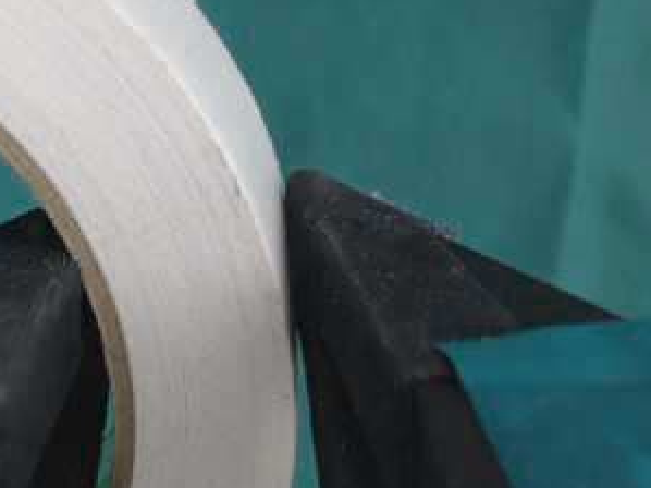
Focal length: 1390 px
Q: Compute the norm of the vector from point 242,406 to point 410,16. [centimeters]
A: Somewhere around 23.9 cm.
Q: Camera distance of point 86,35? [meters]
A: That's 0.115 m.
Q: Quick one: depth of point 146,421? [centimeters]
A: That's 13.0 cm.
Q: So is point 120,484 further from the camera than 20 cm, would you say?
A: nope
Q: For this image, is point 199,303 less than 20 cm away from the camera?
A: yep
